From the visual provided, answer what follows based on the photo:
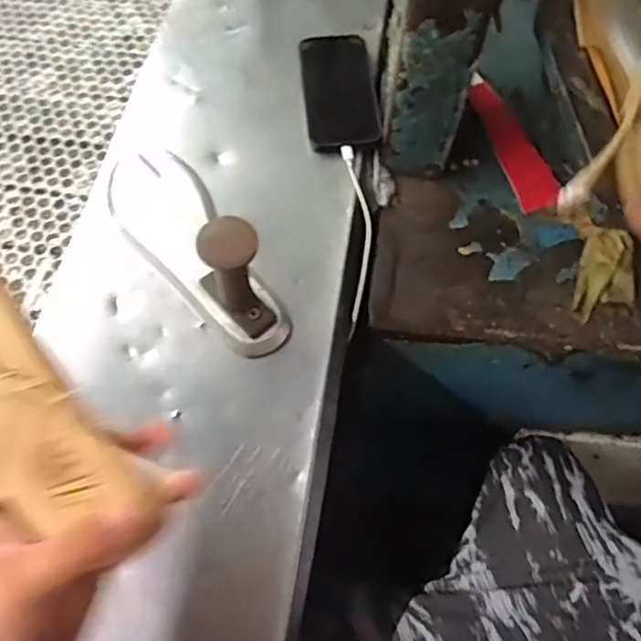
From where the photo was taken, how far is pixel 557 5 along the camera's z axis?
0.533m

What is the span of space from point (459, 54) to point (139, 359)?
356 millimetres

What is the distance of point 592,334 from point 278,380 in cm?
29.2

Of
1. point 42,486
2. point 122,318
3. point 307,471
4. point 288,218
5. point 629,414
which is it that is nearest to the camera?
point 42,486

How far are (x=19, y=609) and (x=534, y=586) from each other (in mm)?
444

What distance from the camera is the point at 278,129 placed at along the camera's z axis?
0.629 meters

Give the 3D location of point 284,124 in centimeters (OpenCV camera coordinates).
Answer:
(-3.6, -19.4, 63.2)

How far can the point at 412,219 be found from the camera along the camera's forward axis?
634 mm

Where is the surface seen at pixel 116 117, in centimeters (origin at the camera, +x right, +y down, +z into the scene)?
(-21.1, -21.0, 65.8)

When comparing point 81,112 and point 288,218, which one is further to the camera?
point 81,112

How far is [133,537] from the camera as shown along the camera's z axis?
0.307 metres

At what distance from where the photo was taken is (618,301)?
592mm

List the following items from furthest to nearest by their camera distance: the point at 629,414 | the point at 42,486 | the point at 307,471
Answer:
the point at 629,414
the point at 307,471
the point at 42,486

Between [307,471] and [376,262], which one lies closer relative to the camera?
[307,471]

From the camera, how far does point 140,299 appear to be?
0.533 meters

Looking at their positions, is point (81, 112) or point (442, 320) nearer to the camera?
point (442, 320)

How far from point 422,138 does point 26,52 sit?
44.8 centimetres

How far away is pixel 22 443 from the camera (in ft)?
1.002

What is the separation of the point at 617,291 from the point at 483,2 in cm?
28.9

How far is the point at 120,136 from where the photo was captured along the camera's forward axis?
0.629 m

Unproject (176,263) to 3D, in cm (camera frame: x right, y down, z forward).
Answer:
(-12.4, -4.9, 54.8)

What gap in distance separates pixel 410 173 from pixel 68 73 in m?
0.383

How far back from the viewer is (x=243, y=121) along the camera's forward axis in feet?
2.086
